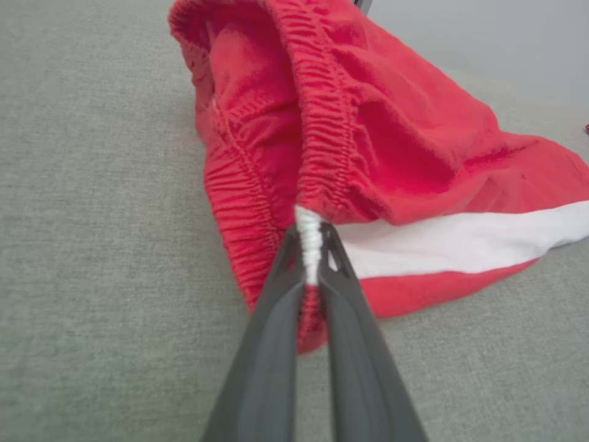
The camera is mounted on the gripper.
How far back from the lens is the spot at (491, 219)? Use millimeters. Answer in JSON.
Answer:
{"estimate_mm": 178}
How far does the spot at (49, 288) lie from the point of view of this shot? Use millimeters. Answer in JSON.
Answer:
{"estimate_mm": 114}
Who's closer to the camera, the spot at (196, 143) or the spot at (263, 104)? Answer in JSON.
Answer:
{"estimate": "spot at (263, 104)"}
Report the depth value at the spot at (85, 43). Use millimeters. Answer in JSON.
Answer:
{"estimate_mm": 204}
From this vantage point, how far off is the spot at (24, 103)? Use millimeters. Answer in JSON.
Answer:
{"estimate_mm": 160}
